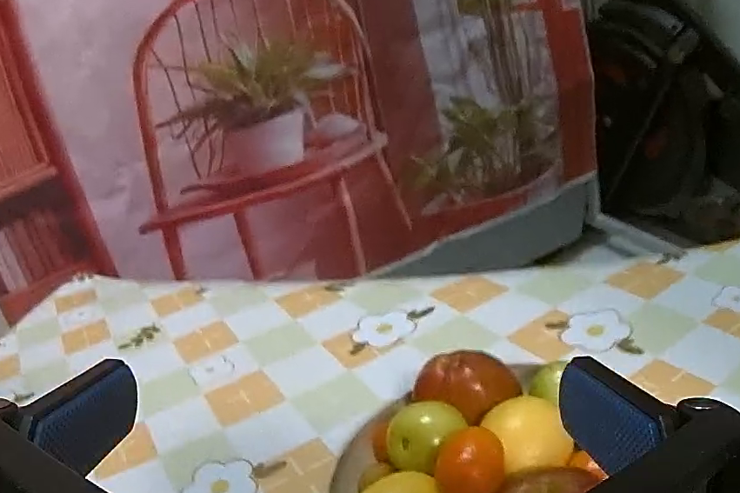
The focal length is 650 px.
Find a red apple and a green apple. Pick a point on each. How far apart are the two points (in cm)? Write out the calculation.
Red apple: at (472, 382), depth ≈ 37.7 cm
Green apple: at (419, 429), depth ≈ 34.7 cm
Gap across the image ≈ 4.0 cm
Depth gap = 37.7 − 34.7 = 3.0 cm
Total distance = √(gap across the image² + depth gap²) = √(4.0² + 3.0²) = 5.0 cm
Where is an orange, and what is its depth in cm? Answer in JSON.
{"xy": [467, 471], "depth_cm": 29.9}
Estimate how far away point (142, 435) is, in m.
0.49
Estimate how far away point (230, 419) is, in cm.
48.8
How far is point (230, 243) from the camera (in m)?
1.11
